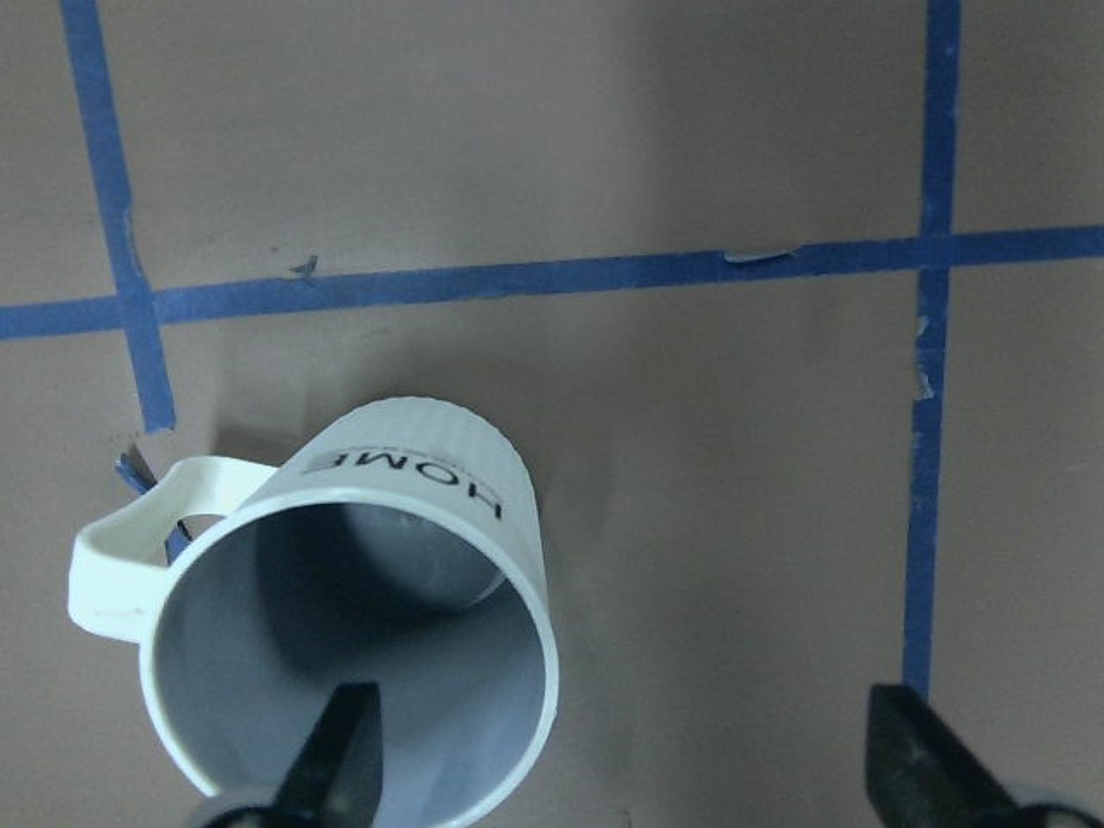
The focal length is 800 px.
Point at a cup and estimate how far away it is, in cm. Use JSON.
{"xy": [376, 559], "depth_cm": 25.8}
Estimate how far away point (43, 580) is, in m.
0.256
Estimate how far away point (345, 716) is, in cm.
13.1
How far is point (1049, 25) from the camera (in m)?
0.228
